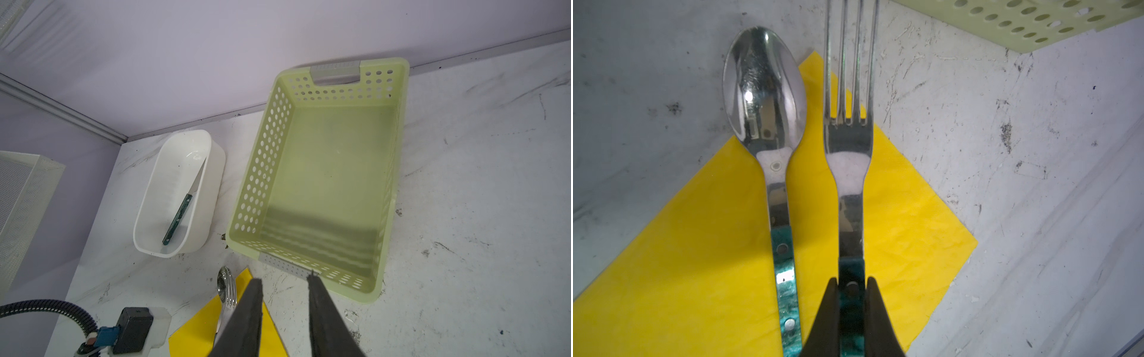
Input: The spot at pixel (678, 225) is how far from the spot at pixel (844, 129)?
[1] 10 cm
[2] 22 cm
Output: 1
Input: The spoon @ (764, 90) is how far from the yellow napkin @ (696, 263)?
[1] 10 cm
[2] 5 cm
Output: 1
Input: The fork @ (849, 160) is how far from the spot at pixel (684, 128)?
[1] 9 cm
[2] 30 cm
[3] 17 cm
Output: 1
